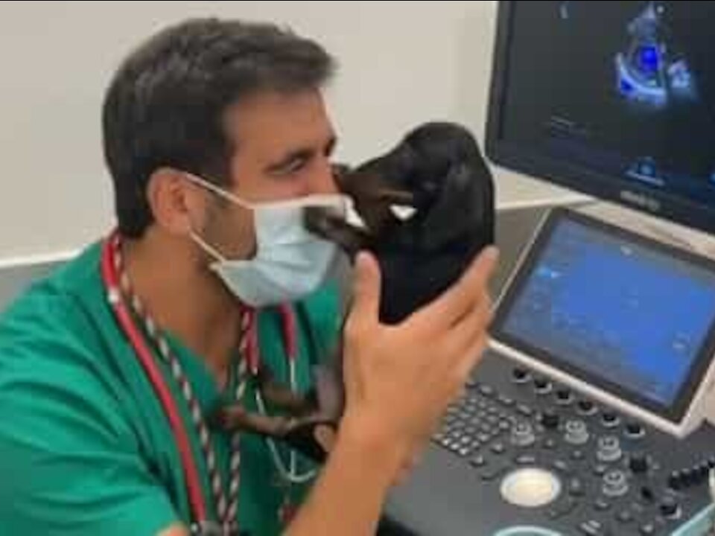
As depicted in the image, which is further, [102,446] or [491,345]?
[491,345]

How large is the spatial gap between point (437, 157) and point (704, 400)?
37 cm

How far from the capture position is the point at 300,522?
53.2 inches

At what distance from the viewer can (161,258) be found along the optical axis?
149cm

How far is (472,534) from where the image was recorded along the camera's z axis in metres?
1.40

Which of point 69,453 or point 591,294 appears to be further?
point 591,294

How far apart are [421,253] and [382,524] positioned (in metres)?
0.27

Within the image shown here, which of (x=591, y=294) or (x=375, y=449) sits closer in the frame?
(x=375, y=449)

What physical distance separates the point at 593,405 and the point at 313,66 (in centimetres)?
46

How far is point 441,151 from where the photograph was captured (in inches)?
57.6

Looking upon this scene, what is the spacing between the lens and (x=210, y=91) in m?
1.42

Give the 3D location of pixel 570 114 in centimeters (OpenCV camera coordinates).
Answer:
(25, -18, 174)

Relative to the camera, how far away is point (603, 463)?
58.2 inches

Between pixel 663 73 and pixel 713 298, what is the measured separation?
0.26 meters

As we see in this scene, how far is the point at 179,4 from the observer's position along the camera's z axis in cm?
188

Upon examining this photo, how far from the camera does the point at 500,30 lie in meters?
1.81

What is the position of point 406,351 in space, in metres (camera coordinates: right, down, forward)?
(0.04, 0.07, 1.34)

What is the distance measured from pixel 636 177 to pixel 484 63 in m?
0.51

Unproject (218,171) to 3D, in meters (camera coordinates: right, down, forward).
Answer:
(-0.13, -0.09, 1.44)

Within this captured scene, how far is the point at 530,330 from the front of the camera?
1.68 metres

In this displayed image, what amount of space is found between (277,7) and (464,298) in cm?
73
